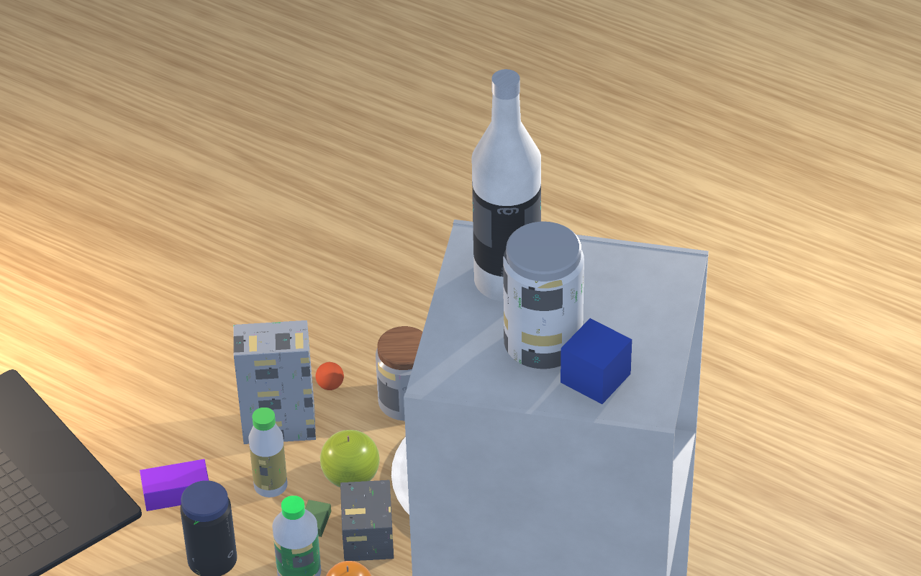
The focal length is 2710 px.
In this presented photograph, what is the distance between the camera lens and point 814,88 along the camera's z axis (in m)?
4.243

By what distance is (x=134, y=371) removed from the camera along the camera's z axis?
3.845 meters

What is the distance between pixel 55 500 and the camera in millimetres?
3665

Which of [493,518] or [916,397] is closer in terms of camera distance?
[493,518]

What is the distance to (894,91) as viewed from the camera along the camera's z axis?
4.235 m

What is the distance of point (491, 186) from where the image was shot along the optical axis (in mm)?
2944

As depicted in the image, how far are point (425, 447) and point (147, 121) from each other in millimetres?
1351

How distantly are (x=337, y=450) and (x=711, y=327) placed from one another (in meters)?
0.603

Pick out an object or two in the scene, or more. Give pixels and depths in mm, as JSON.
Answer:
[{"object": "jar", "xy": [208, 528], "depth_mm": 3503}, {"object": "bottle", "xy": [296, 540], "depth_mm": 3498}]

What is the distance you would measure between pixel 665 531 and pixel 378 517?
2.042 ft

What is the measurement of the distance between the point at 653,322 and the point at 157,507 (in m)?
0.920

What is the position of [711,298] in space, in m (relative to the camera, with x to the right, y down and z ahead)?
(0.363, 0.015, 3.926)

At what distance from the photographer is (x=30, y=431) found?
3752 millimetres

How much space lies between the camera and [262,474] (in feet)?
11.957

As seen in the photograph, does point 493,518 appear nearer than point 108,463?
Yes

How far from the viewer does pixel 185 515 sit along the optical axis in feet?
11.514

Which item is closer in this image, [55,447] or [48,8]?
[55,447]

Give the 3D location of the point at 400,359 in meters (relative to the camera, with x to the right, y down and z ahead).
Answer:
(-0.082, 0.097, 3.689)
